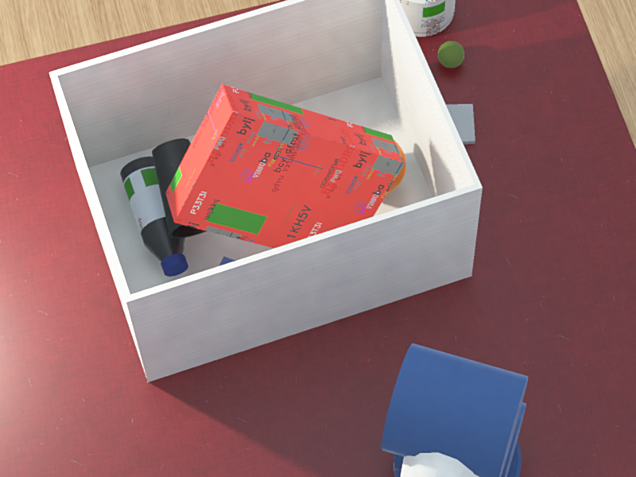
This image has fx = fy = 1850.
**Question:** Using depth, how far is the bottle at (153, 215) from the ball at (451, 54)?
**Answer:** about 0.43 meters

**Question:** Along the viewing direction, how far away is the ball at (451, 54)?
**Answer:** about 2.29 meters

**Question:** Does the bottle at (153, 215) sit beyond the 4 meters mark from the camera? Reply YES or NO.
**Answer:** NO

